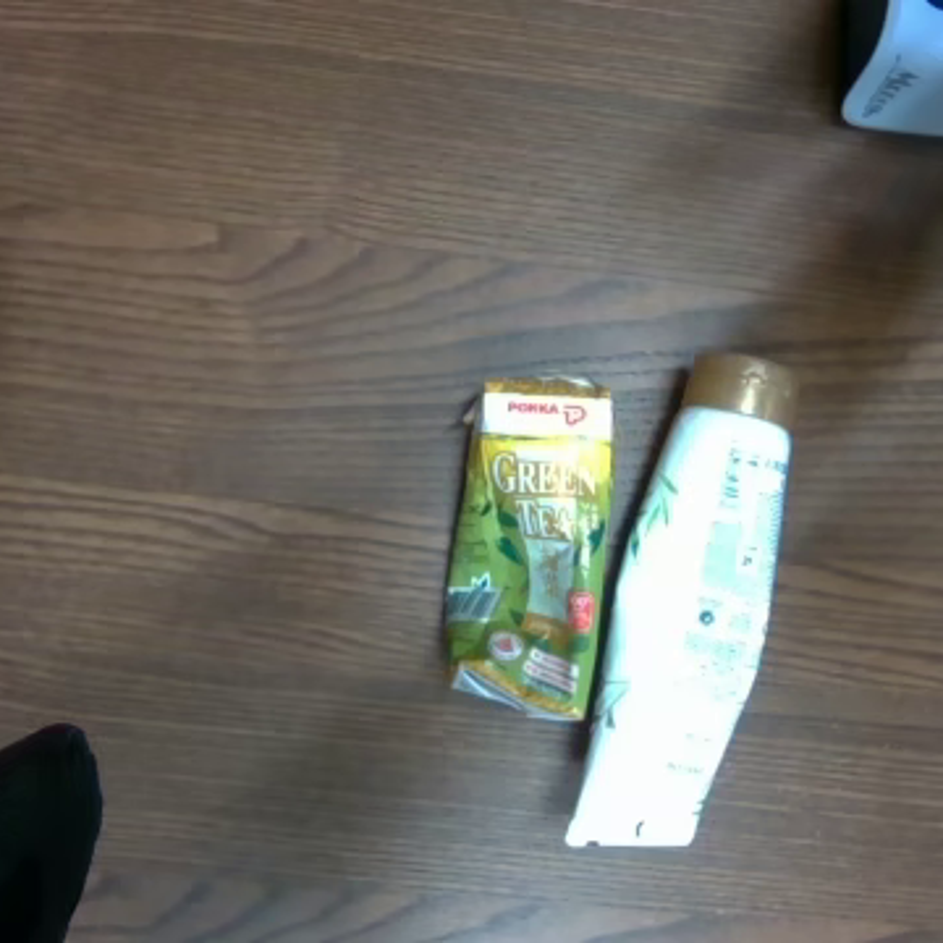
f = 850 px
For the fingertips to be even with the packet at <530, 548>, the arm must advance 22.1 cm.
The left/right gap between the gripper fingers and the white squeeze tube at <698, 564> measures 6.9 cm to the right.
In this image, the depth of the white squeeze tube at <698, 564> is roughly 35.1 cm.
